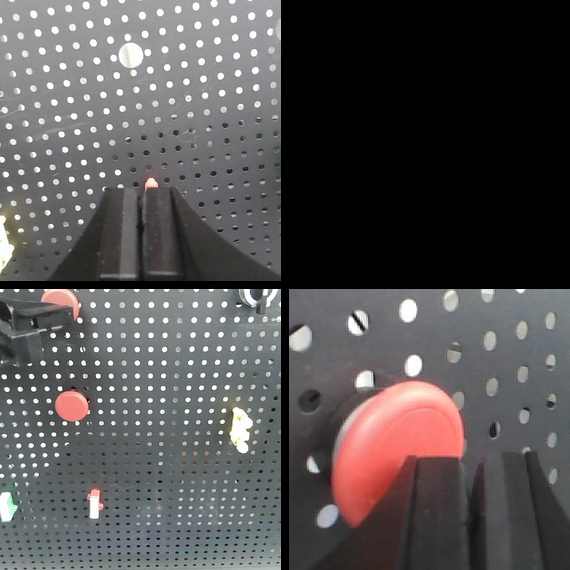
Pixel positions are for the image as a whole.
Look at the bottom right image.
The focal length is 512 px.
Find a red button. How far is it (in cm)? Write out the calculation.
Position in the image: (395, 443)
Edge pixels: (332, 482), (453, 402)
Size in the image = √((453 - 332)² + (482 - 402)²) = 145 px
Real size ≈ 3.5 cm
Distance from the camera = focal length · real size / size in the image = 512 · 3.5 / 145 = 12.4 cm
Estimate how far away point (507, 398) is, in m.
0.176
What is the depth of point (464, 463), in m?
0.168
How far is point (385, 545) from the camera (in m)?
0.078
